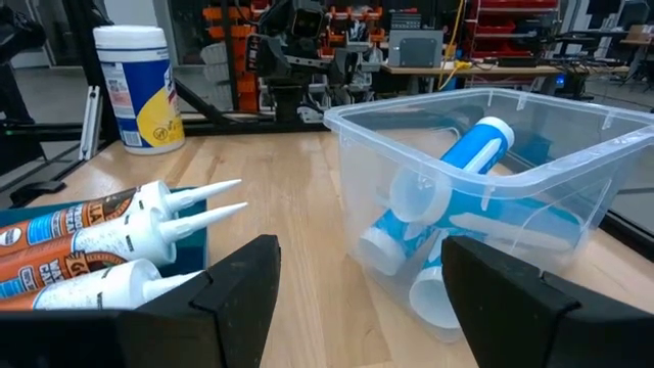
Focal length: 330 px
Should the hand be moved left or right to match up with the blue-and-white tube at (391, 240)?

Right

Let me know the depth of the blue-and-white tube at (391, 240).

Approx. 27.2 cm

